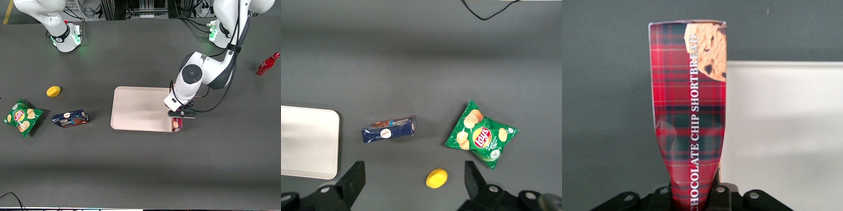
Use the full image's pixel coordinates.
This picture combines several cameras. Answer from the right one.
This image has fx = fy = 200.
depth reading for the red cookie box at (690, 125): 4 inches
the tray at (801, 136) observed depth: 11 inches
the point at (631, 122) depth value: 11 inches
